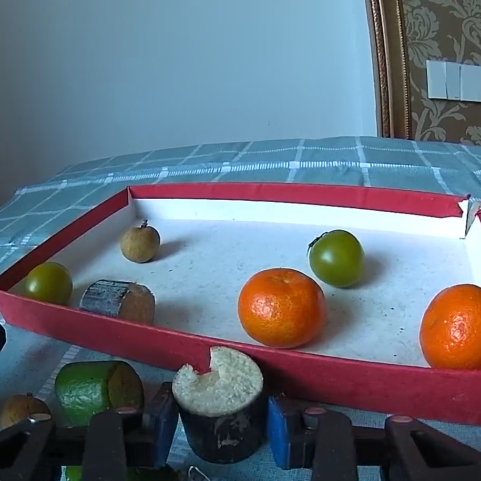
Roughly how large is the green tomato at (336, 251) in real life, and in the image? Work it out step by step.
True size ~ 3.5 cm
Edge pixels: (336, 229), (336, 286)
Size in the image = 286 - 229 = 57 px
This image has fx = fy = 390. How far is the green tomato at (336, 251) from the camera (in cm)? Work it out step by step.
Distance from the camera = focal length * true size / size in the image = 390 * 3.5 / 57 = 23.9 cm
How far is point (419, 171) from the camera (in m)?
0.420
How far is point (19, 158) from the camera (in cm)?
86.3
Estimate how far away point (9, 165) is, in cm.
87.0
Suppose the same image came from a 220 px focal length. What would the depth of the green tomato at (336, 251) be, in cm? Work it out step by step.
Distance from the camera = focal length * true size / size in the image = 220 * 3.5 / 57 = 13.5 cm
